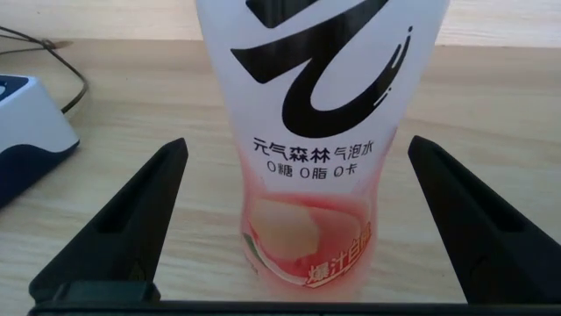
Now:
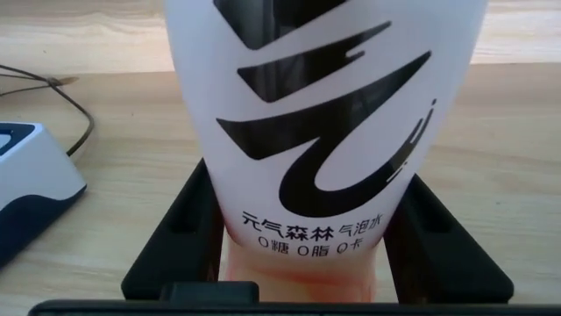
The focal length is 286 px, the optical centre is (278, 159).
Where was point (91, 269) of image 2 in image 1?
[83, 215]
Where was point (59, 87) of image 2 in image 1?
[54, 50]
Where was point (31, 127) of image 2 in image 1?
[25, 80]
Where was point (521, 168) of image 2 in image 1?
[496, 144]
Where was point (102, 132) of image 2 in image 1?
[96, 94]
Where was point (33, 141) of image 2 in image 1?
[27, 93]
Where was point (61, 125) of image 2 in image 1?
[56, 86]
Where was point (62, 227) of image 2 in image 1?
[56, 178]
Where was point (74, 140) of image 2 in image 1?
[68, 100]
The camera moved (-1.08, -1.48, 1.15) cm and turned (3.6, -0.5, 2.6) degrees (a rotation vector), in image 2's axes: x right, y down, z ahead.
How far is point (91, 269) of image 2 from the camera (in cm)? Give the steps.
In image 1: (83, 215)
Lens distortion: small
Corrected for the turn = (83, 215) rotated by (-3.6, 0.5, -2.6) degrees = (87, 242)
Parallax in y = 242 − 269 = -27 px
Pixels from centre = 242 − 159 = 83 px
Depth = (focal length × move down − pixels from centre × move ahead) ÷ parallax = (286 × (-1.48) − 83 × 1.15) ÷ (-27) = (-423.28 − 95.45) ÷ (-27) = -518.73 ÷ (-27) = 19.2 cm
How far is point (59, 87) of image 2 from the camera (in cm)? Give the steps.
In image 1: (54, 50)
Lens distortion: small
Corrected for the turn = (54, 50) rotated by (-3.6, 0.5, -2.6) degrees = (58, 81)
Parallax in y = 81 − 87 = -6 px, too small to triangulate
Depth by eye ≈ 48.2 cm
